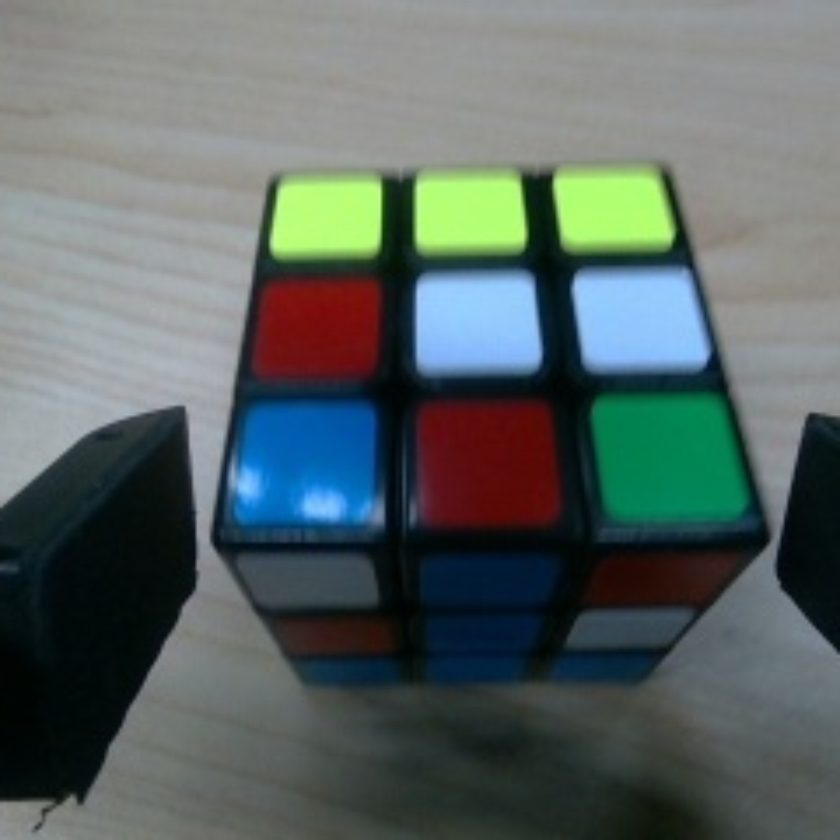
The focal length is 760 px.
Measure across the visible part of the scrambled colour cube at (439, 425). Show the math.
Physical size: about 5.5 cm
Edges: (230, 429), (738, 421)
Size in the image = sqrt((738 - 230)^2 + (429 - 421)^2) = 508 px
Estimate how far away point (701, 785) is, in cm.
11.3
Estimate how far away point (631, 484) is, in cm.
8.1
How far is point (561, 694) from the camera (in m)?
0.121
